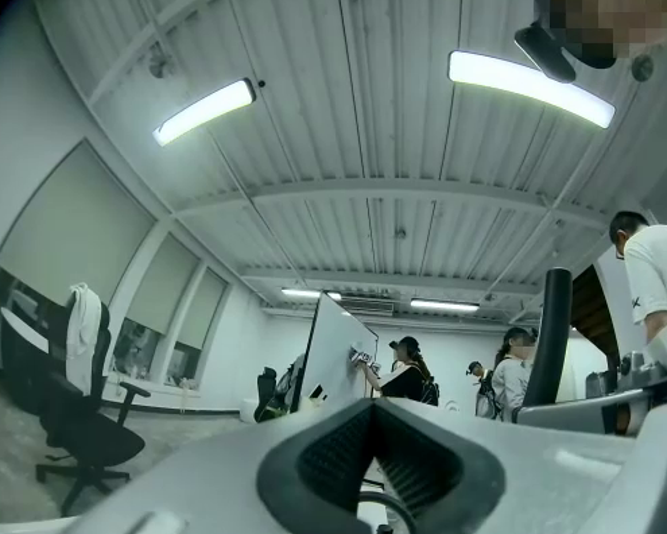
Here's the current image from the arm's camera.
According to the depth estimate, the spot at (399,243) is 8.4 ft from the camera.
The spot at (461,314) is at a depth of 11.5 ft.
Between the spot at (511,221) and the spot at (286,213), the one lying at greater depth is the spot at (286,213).
